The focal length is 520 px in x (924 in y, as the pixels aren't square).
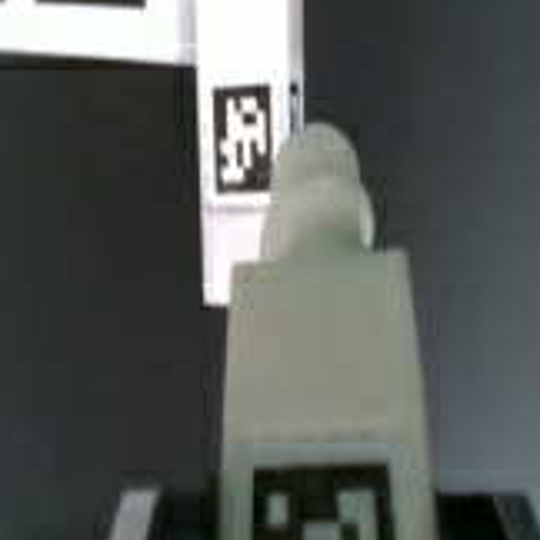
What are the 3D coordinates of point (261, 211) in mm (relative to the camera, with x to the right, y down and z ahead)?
(-3, -11, 169)

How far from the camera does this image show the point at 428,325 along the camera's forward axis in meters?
0.192

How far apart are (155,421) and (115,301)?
0.032m

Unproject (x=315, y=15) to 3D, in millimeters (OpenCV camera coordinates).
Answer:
(16, -52, 188)

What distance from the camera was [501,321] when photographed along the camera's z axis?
0.187 meters

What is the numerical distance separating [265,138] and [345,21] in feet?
0.143

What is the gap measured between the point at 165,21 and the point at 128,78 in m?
0.020

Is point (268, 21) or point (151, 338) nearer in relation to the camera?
point (268, 21)

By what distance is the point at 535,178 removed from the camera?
17.9 centimetres

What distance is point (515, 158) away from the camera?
18.0 cm

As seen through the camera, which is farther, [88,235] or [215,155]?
[88,235]

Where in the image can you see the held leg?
(325, 351)

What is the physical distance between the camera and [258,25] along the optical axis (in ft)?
0.530

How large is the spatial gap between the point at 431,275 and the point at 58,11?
154 mm

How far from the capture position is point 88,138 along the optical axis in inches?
8.33

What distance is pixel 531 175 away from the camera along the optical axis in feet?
0.588

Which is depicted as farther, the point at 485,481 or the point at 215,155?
the point at 485,481

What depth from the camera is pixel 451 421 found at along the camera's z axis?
19.5cm
